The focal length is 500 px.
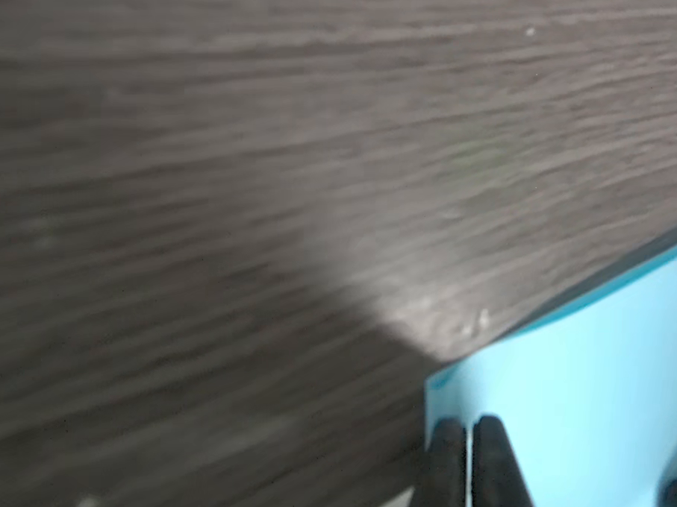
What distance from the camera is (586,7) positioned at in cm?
7.9

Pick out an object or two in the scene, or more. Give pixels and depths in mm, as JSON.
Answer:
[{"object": "paper", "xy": [598, 394], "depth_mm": 119}]

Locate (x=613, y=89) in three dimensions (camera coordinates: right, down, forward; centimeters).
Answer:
(5.5, -3.1, 8.9)

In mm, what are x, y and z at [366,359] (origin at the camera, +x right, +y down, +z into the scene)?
(6, 16, 89)

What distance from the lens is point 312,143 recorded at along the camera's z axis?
0.07 metres

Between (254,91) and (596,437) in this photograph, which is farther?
(596,437)

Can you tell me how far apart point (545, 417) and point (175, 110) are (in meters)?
0.10

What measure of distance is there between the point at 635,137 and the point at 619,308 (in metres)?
0.04

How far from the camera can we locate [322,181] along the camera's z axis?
0.07 meters

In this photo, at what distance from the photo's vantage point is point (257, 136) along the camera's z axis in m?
0.07

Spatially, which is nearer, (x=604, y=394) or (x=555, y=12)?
(x=555, y=12)

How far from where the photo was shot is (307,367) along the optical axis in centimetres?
8.5

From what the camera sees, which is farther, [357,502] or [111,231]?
[357,502]

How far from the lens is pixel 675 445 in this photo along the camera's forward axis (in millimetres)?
147

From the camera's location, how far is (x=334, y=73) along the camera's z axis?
0.225ft

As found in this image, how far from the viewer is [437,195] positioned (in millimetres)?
82

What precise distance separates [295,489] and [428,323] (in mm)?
32

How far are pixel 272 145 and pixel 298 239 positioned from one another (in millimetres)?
14
